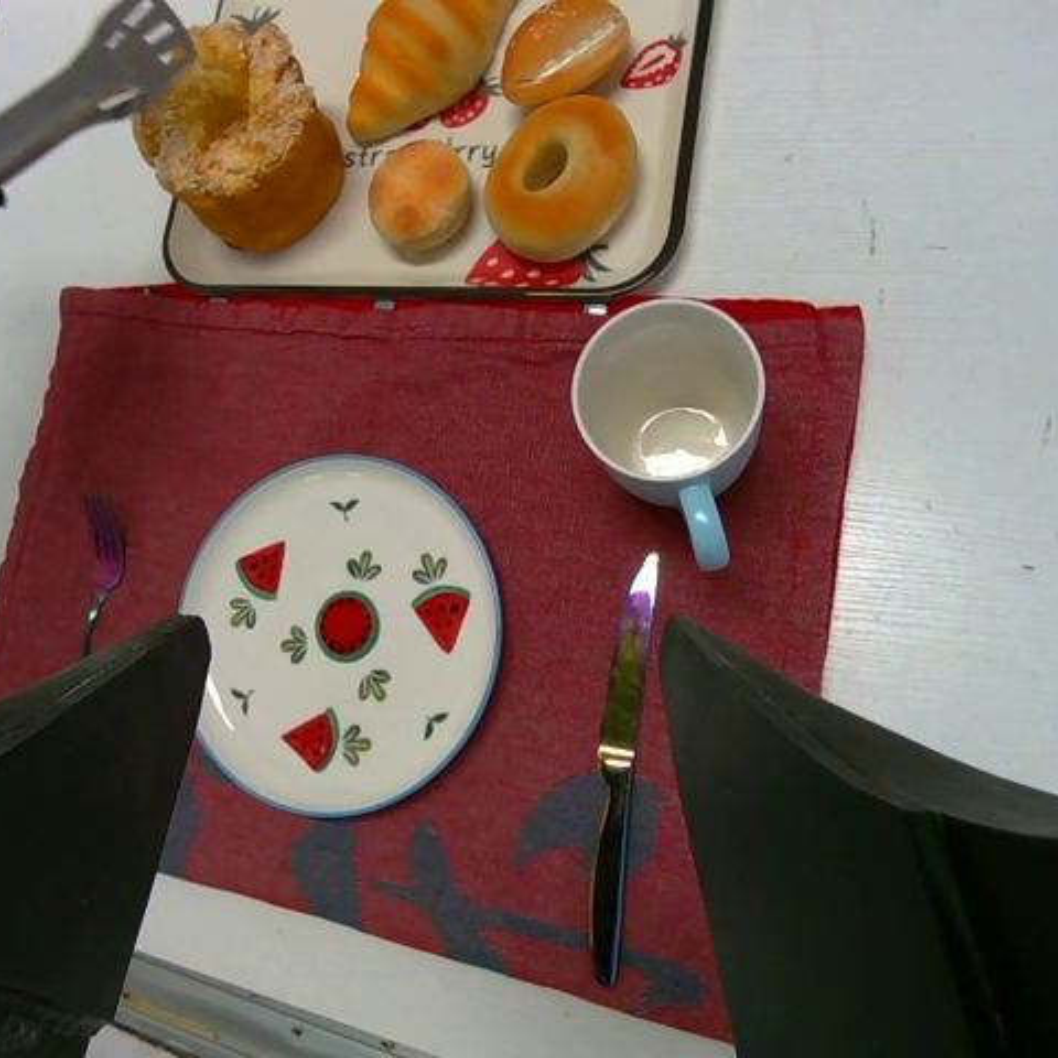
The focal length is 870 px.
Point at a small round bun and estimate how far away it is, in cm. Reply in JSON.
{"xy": [419, 197], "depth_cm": 51.1}
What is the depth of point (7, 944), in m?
0.084
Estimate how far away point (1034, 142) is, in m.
0.441
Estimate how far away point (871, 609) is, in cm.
42.5
